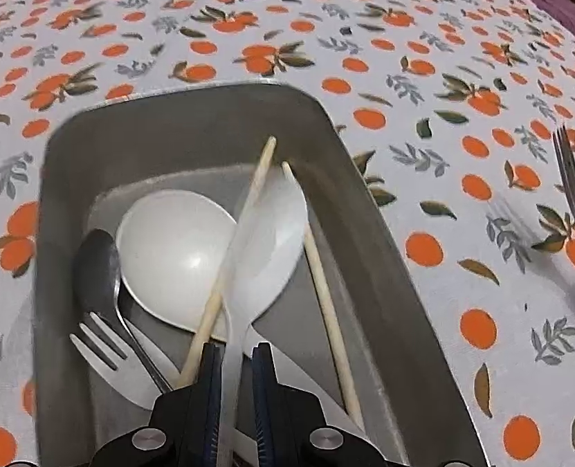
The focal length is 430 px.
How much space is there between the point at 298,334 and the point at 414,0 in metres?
0.428

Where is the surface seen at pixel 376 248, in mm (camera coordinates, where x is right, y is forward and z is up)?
(34, 158, -6)

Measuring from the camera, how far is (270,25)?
1.125 ft

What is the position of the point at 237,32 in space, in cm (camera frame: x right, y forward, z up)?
(-3.8, 33.1, 17.1)

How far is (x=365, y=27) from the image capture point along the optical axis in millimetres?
359

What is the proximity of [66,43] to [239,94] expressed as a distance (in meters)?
0.233

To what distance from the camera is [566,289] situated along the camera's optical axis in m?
0.207

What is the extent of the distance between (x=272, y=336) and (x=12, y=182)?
177 millimetres

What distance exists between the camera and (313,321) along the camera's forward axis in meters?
0.180

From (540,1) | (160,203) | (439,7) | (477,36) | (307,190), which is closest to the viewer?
(160,203)

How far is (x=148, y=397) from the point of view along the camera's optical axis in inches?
5.81

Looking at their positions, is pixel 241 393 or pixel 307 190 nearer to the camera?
pixel 241 393

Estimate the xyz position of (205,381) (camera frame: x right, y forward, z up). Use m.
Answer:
(-0.020, 0.100, -0.037)

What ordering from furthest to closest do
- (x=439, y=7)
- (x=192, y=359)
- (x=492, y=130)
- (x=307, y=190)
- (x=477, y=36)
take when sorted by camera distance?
1. (x=439, y=7)
2. (x=477, y=36)
3. (x=492, y=130)
4. (x=307, y=190)
5. (x=192, y=359)

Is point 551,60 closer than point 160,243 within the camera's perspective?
No

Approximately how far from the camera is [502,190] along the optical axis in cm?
24.7

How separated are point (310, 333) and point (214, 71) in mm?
205

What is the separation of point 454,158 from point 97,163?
8.35 inches

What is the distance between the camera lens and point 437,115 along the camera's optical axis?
0.285 m

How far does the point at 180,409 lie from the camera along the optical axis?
0.088 meters

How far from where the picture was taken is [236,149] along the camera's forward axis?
0.715ft

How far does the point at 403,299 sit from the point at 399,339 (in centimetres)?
1.8

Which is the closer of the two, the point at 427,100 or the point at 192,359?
the point at 192,359
